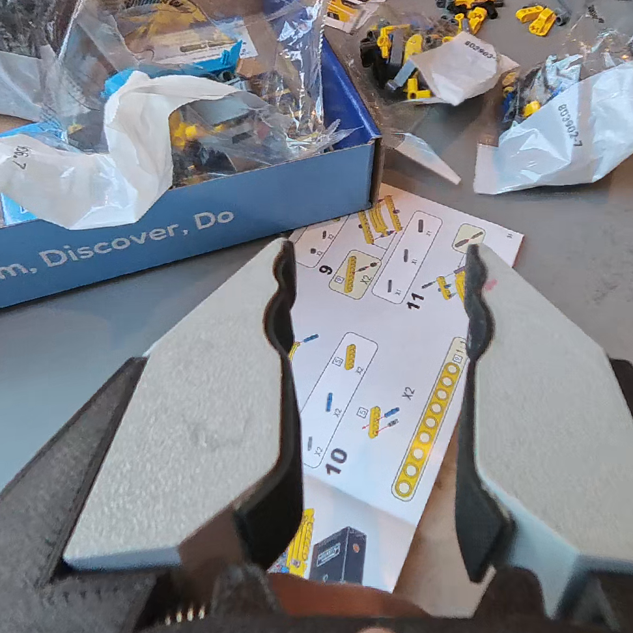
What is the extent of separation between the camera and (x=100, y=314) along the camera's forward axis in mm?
294

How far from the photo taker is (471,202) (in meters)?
0.323

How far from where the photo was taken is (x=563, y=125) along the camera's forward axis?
297 mm

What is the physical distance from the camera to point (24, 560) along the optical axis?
6.8 cm

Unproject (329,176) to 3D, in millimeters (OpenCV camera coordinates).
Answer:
(11, -77, 285)

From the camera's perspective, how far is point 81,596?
6.4cm

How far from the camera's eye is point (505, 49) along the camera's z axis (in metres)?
0.402

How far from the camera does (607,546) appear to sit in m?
0.060

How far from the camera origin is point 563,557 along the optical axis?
0.061 m

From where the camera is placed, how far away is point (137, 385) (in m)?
0.092
